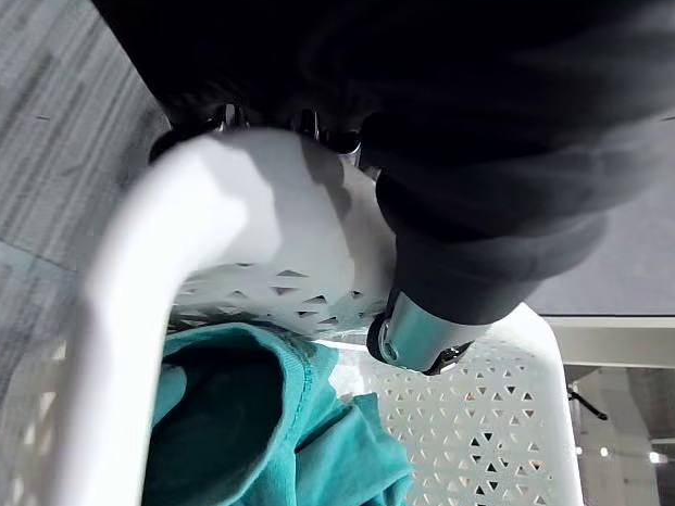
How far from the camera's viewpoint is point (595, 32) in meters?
0.040

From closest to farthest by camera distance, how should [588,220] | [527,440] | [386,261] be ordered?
[588,220] < [386,261] < [527,440]

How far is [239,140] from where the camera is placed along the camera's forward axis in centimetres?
7.1

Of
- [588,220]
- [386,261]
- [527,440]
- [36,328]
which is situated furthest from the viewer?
[36,328]

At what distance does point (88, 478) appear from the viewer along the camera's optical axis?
0.053 meters

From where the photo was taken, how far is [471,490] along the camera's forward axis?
19.5 cm

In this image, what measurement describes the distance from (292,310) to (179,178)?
51 mm

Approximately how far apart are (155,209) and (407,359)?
0.275 ft

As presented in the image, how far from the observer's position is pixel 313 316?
10.6 cm

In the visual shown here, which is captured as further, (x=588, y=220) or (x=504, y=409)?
(x=504, y=409)

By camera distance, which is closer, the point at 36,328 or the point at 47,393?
the point at 47,393

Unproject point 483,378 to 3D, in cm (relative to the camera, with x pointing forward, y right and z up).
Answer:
(21.1, 9.6, -8.3)

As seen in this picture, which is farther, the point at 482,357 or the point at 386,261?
the point at 482,357

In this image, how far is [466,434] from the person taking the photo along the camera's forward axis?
8.11 inches

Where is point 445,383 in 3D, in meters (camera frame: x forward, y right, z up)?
(0.223, 0.074, -0.091)

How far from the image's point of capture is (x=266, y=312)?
103 millimetres

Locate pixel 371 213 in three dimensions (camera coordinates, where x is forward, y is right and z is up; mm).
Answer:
(86, 9, 10)

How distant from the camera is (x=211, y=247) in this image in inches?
2.75

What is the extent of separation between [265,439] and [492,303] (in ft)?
0.255

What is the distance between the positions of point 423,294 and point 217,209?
0.168 ft

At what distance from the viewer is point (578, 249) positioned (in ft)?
0.211

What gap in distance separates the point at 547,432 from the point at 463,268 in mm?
181

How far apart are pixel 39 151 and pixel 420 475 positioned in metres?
0.800
